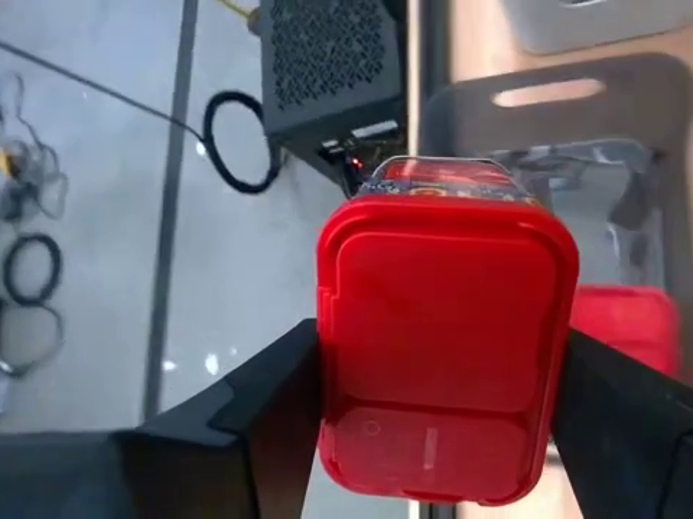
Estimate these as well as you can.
Estimate the distance between the camera and the red-topped spice box located at (446, 346). [centimeters] Just the number. Answer: 9
How far is the red-topped spice box located at (446, 346) from the point at (87, 229) in centimeters? Just the number. Answer: 197
camera distance: the point at (87, 229) less than the point at (651, 169)? (yes/no) Answer: No.
Find the difference in distance from the camera, the point at (189, 136) versus the point at (622, 67). [centimeters] Just the number. Answer: 143
